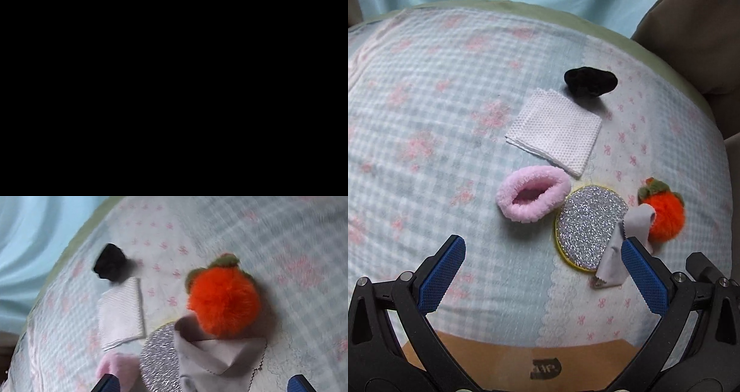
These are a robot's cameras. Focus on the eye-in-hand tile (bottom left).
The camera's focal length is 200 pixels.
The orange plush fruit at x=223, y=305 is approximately 0.066 m in width.
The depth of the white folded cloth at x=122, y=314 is 0.301 m.
